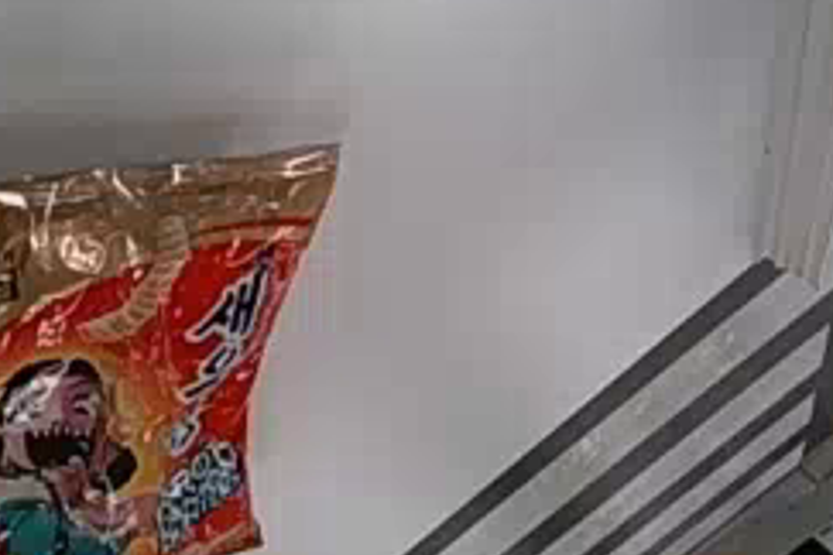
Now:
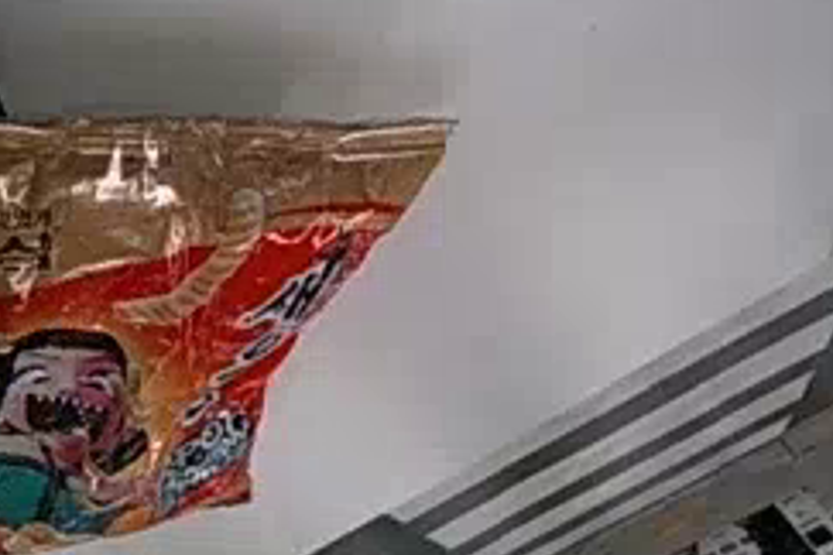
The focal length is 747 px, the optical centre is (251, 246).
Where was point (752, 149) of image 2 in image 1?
[639, 161]
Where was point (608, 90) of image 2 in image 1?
[492, 123]
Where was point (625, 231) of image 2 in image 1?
[545, 248]
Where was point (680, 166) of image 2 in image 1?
[577, 183]
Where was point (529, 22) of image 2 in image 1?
[408, 74]
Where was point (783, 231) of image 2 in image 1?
[695, 234]
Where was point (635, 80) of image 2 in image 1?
[513, 112]
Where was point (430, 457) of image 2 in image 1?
[418, 494]
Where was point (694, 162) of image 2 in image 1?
[589, 179]
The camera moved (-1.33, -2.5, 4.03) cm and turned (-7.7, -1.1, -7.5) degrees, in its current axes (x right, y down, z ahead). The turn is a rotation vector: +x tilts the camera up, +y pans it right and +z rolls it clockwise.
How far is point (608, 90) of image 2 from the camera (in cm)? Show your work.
In image 1: (492, 123)
Lens distortion: small
With the camera's turn undone = (492, 123) rotated by (7.7, 1.1, 7.5) degrees = (536, 51)
Disparity in x = 536 - 608 = -72 px
Pixels from centre = 536 - 251 = 285 px
Depth = (focal length * move right - pixels from centre * move ahead) / disparity = (747 * (-1.33) - 285 * 4.03) / (-72) = (-993.51 - 1148.55) / (-72) = -2142.06 / (-72) = 29.8 cm
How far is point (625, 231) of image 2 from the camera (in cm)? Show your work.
In image 1: (545, 248)
Lens distortion: small
With the camera's turn undone = (545, 248) rotated by (7.7, 1.1, 7.5) degrees = (567, 187)
Disparity in x = 567 - 625 = -58 px
Pixels from centre = 567 - 251 = 316 px
Depth = (focal length * move right - pixels from centre * move ahead) / disparity = (747 * (-1.33) - 316 * 4.03) / (-58) = (-993.51 - 1273.48) / (-58) = -2266.99 / (-58) = 39.1 cm
